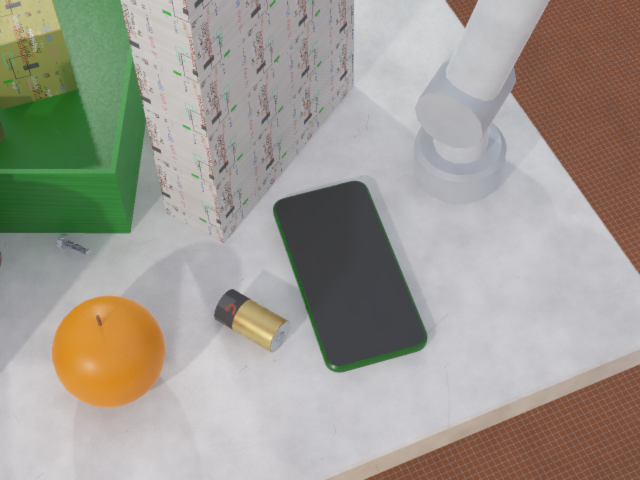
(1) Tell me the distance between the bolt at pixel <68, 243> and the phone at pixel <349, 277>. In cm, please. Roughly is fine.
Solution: About 22 cm, straight-line.
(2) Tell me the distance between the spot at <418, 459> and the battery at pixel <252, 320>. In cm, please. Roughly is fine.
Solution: About 84 cm, straight-line.
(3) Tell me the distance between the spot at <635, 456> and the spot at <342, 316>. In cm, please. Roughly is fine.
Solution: About 90 cm, straight-line.
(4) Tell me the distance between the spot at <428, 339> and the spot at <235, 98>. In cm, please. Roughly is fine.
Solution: About 22 cm, straight-line.
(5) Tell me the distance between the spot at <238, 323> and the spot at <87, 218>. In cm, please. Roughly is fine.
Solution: About 15 cm, straight-line.
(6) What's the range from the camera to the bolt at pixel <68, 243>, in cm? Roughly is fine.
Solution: It's about 95 cm away.
